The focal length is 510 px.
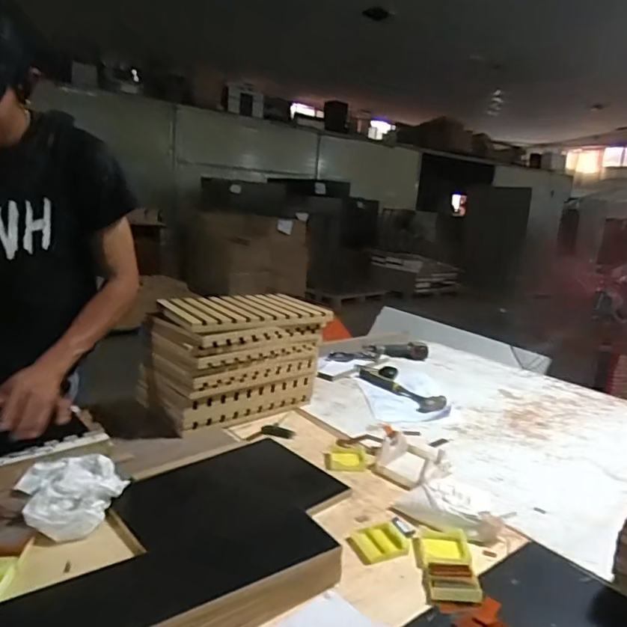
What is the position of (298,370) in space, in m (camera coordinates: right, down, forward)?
(-0.035, 0.131, 1.162)

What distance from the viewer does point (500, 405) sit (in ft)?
4.234

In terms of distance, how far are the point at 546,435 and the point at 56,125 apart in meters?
1.158

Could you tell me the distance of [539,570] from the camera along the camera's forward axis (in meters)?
0.707

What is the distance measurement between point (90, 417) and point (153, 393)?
14.0 cm

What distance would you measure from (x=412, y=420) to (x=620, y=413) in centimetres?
56.4

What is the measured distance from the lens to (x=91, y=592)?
0.572 m

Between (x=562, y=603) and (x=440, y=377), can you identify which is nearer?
(x=562, y=603)

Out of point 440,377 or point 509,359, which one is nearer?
point 440,377

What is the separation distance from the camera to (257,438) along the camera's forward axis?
1.017 meters

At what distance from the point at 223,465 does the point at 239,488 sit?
81 millimetres

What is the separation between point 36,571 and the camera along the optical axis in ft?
2.204

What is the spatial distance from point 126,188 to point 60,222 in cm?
13.7

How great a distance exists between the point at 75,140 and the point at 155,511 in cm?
65.0

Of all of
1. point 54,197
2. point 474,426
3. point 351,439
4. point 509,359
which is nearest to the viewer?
point 54,197

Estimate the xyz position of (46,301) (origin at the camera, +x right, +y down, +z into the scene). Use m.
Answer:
(-0.488, -0.021, 0.927)

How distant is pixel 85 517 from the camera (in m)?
0.710

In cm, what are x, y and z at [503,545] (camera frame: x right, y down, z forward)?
(28.1, 34.3, 75.2)

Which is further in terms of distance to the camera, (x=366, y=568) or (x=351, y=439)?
(x=351, y=439)

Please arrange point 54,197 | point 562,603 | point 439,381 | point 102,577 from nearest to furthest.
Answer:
point 102,577 → point 562,603 → point 54,197 → point 439,381

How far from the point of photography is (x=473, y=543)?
75.1cm

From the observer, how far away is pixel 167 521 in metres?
0.698

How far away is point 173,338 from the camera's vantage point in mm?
1000
